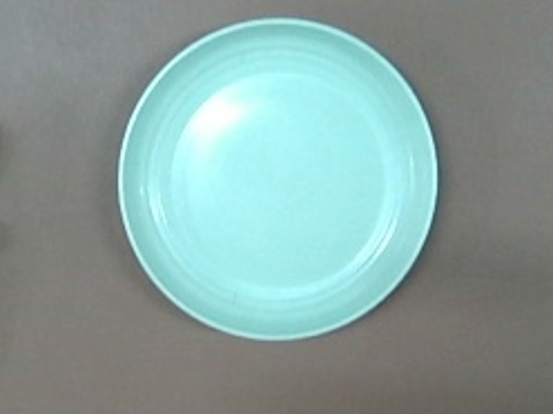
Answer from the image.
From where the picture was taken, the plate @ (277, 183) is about 22.0 inches away.
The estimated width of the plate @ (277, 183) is 7.8 inches.
